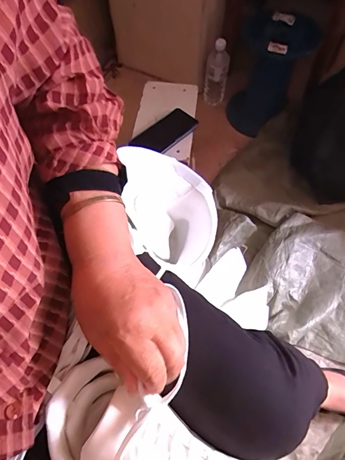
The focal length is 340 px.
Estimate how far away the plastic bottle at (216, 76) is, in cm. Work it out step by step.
Endpoints: (222, 38), (211, 105)
True size ≈ 20.4 cm
Apparent size = sqrt((222 - 211)^2 + (105 - 38)^2) = 68 px
Depth = focal length * true size / apparent size = 340 * 20.4 / 68 = 102.0 cm
